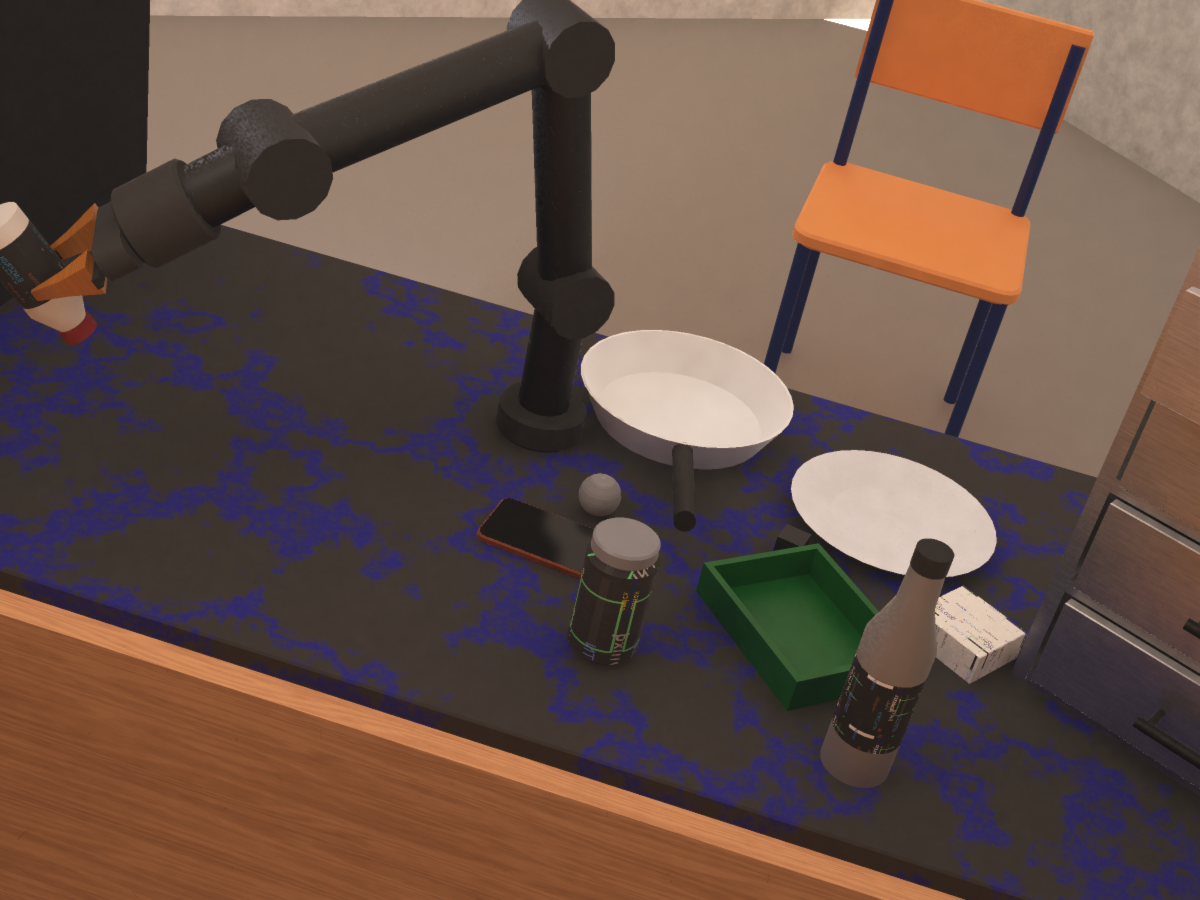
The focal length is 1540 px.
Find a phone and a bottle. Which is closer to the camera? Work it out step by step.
Phone: pixel (537, 536), depth ≈ 148.1 cm
Bottle: pixel (33, 270), depth ≈ 124.4 cm
Depths: 124.4 < 148.1
Answer: bottle
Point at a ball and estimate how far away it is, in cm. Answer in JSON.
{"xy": [599, 495], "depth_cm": 151.3}
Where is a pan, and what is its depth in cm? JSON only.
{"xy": [684, 404], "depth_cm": 174.3}
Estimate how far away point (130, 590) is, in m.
1.326
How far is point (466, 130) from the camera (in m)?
4.175
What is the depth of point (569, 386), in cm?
160.5
